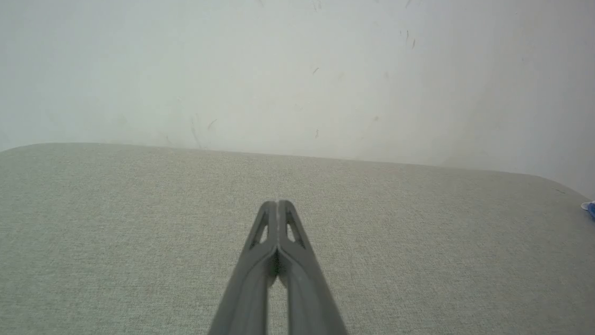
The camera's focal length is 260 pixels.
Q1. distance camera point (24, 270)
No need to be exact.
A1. 19 cm.

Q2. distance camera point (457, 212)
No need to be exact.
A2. 32 cm.

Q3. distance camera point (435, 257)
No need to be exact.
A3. 26 cm.

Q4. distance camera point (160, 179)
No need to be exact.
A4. 32 cm.

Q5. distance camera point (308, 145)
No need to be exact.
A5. 60 cm.

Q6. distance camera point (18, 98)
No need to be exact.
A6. 47 cm.

